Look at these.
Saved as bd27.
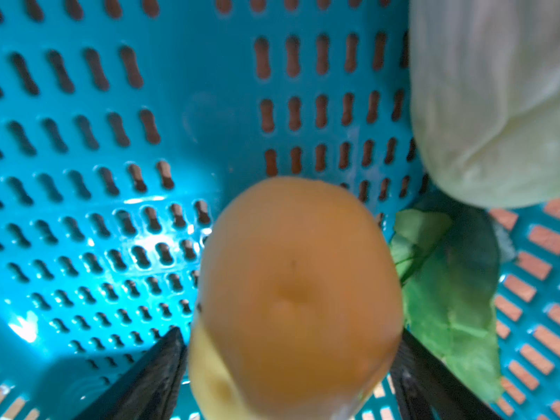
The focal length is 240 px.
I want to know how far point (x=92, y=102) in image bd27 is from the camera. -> In camera coordinates, point (x=92, y=102) in image bd27 has a depth of 6.9 cm.
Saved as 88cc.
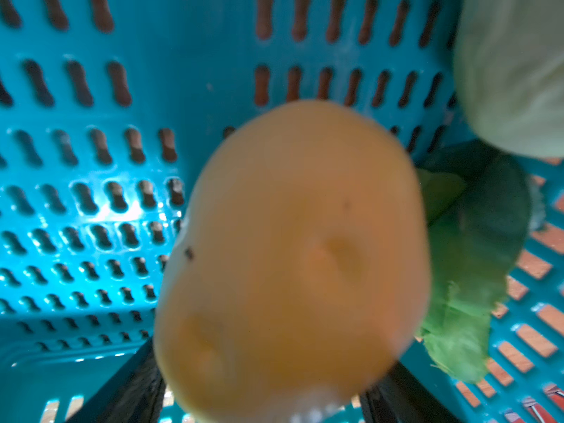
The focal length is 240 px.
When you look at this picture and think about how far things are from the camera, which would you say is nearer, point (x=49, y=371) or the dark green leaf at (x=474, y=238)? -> Between the dark green leaf at (x=474, y=238) and point (x=49, y=371), the nearer to the camera turns out to be the dark green leaf at (x=474, y=238).
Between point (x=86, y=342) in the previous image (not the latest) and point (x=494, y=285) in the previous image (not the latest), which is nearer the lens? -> Comparing how far point (x=494, y=285) in the previous image (not the latest) and point (x=86, y=342) in the previous image (not the latest) are from the camera, the nearer is point (x=494, y=285) in the previous image (not the latest).
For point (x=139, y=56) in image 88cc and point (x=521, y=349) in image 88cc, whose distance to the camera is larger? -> As for point (x=139, y=56) in image 88cc and point (x=521, y=349) in image 88cc, the farther away is point (x=521, y=349) in image 88cc.
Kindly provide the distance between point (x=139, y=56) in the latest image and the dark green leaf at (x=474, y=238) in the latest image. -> As the crow flies, point (x=139, y=56) in the latest image to the dark green leaf at (x=474, y=238) in the latest image is 10.4 cm.
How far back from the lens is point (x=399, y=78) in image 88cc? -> The image puts point (x=399, y=78) in image 88cc at a depth of 7.3 cm.
